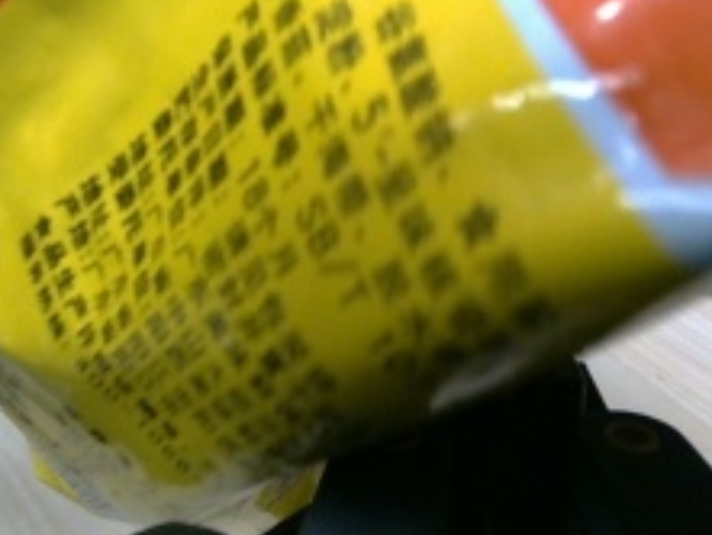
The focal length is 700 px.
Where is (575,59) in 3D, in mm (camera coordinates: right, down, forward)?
(19, -18, 59)

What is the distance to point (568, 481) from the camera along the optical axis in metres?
0.070

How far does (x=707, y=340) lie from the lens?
0.289 meters

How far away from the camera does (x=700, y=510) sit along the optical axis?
0.059m

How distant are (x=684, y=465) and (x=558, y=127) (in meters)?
0.035

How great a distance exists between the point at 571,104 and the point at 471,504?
4.6 centimetres

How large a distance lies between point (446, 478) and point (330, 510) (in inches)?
0.46

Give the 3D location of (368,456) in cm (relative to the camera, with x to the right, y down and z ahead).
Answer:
(0.1, 1.9, 7.0)

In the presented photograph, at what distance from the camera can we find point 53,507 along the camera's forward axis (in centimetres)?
23.3

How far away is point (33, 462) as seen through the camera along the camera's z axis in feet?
0.801

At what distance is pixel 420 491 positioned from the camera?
65mm

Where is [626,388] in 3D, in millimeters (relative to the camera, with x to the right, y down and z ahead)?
(106, 47, 268)

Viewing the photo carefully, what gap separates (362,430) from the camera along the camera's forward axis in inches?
2.64

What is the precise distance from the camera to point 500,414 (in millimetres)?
78

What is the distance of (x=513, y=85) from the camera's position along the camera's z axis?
60mm
